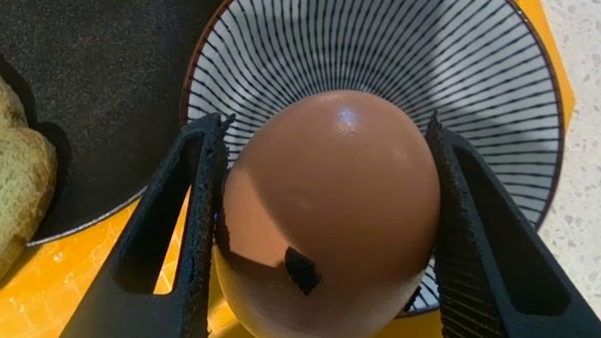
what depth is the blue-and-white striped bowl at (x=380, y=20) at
169 millimeters
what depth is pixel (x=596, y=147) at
246 millimeters
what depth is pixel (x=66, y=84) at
192 millimeters
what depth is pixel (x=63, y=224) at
184 millimeters
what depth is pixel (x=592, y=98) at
248 millimeters
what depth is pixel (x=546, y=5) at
249 millimeters
